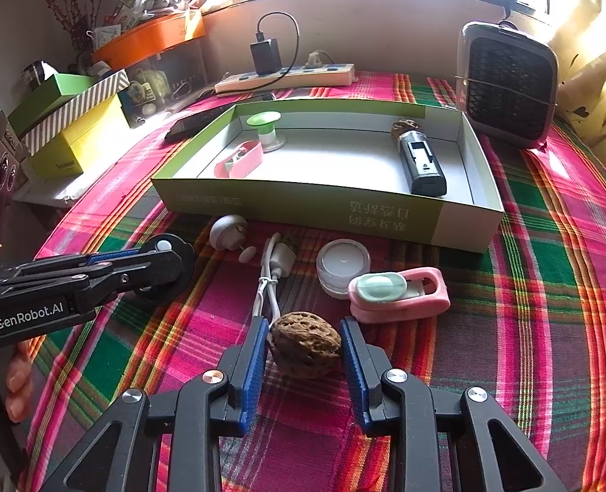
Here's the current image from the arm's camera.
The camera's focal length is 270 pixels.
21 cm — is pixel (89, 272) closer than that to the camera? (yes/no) Yes
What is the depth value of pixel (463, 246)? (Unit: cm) Roughly 14.5 cm
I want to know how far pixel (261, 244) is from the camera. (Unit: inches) Roughly 6.9 in
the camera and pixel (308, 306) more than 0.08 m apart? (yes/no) Yes
